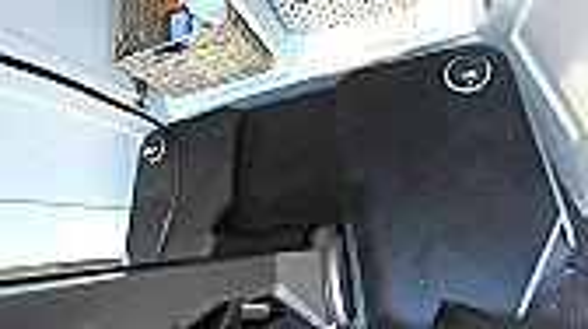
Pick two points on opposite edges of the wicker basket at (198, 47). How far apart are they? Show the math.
Actual size ≈ 34.7 cm
Endpoints: (117, 47), (264, 47)
Size in pixels = 264 − 117 = 147 px
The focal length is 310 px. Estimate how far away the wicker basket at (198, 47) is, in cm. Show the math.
Depth = focal length × actual size / size in pixels = 310 × 34.7 / 147 = 73.2 cm
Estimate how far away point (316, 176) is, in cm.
48.5
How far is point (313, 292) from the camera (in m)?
0.29
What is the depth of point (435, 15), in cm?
63.7
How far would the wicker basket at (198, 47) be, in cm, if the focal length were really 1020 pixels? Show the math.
Depth = focal length × actual size / size in pixels = 1020 × 34.7 / 147 = 240.8 cm
